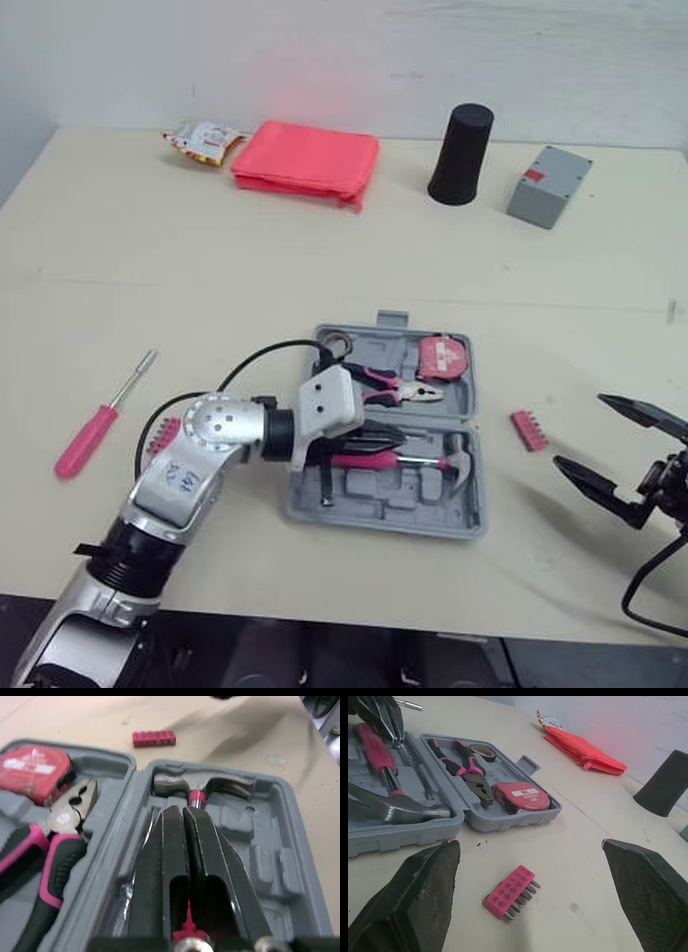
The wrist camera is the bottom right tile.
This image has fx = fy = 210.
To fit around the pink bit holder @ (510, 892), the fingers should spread 24 mm.
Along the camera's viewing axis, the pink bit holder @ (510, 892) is 149 mm out.
